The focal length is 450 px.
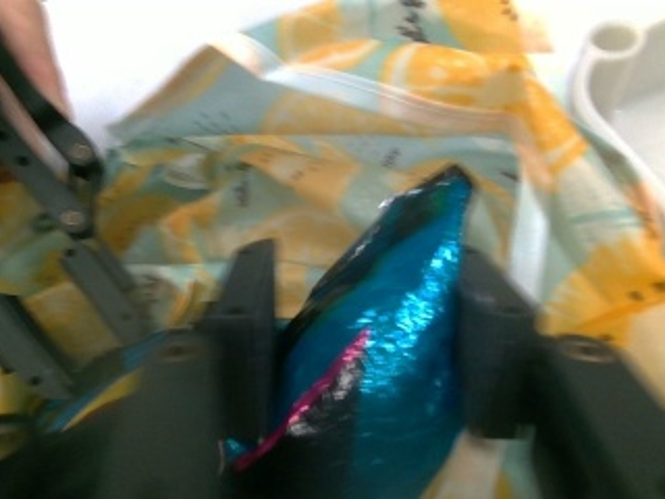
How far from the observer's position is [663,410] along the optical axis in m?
0.06

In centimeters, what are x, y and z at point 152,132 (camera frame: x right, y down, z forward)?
(-7.1, -4.6, 17.5)

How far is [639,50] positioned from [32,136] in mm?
192

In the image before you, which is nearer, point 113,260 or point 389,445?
point 389,445

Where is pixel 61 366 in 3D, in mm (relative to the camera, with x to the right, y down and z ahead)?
(-77, 33, 124)

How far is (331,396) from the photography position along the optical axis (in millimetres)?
78

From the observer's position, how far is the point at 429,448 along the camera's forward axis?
0.08 m

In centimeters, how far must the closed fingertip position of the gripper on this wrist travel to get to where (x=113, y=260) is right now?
8.1

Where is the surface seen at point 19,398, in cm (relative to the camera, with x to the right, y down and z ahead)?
(-9.5, 4.5, 13.2)

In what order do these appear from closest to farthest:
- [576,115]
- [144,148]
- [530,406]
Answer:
[530,406] → [576,115] → [144,148]

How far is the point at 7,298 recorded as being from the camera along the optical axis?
0.443ft

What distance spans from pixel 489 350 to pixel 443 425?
0.02 metres

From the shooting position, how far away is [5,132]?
13.8 centimetres

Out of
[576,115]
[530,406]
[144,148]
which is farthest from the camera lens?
[144,148]

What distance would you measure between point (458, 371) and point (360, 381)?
2.0 cm

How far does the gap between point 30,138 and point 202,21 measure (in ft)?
0.52

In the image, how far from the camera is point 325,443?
7.8cm

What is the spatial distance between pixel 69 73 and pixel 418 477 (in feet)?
1.00

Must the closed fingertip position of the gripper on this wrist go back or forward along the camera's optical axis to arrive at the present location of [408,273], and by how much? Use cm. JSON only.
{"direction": "back", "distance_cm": 2.4}

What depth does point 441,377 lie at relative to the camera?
8.3 centimetres

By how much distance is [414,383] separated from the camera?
81 mm

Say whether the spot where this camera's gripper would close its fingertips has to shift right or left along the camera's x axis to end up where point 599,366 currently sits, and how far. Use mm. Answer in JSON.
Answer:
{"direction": "right", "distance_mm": 35}

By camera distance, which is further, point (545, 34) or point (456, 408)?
point (545, 34)

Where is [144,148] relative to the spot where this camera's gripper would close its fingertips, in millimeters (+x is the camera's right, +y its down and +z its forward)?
(-79, -47, 64)

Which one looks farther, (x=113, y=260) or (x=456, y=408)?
(x=113, y=260)

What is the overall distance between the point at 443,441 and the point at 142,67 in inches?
10.28

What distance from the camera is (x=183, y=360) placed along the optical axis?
0.221 ft
